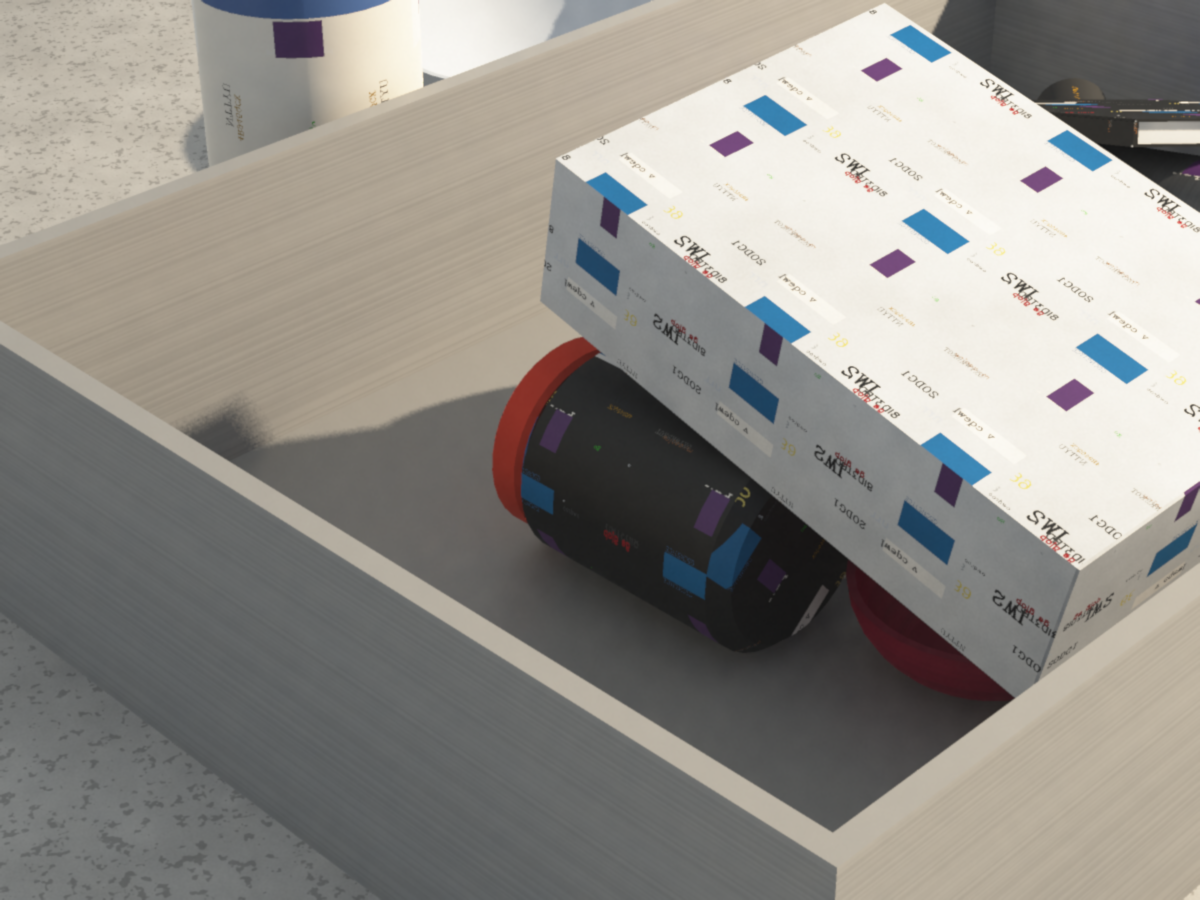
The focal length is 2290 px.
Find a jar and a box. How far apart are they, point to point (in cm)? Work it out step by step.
Jar: at (655, 504), depth ≈ 74.4 cm
Box: at (910, 328), depth ≈ 69.1 cm
Offset in the image plane ≈ 9.3 cm
Depth offset = 74.4 - 69.1 = 5.3 cm
Distance = √(offset in the image plane² + depth offset²) = √(9.3² + 5.3²) = 10.7 cm
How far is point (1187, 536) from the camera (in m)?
0.678
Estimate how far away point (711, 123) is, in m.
0.753
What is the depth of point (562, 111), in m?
0.939
